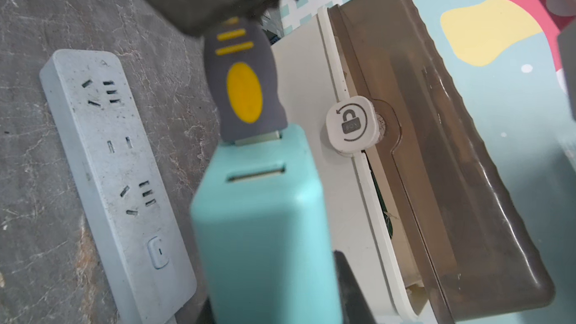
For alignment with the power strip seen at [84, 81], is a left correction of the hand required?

yes

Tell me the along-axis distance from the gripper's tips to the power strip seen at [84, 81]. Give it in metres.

Approximately 0.110 metres.

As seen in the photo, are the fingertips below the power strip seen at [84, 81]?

Yes.

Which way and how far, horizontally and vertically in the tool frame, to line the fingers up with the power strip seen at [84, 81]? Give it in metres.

It's 0.127 metres left and 0.028 metres up in the gripper's frame.

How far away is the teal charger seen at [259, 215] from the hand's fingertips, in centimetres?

It's 5.8 centimetres.

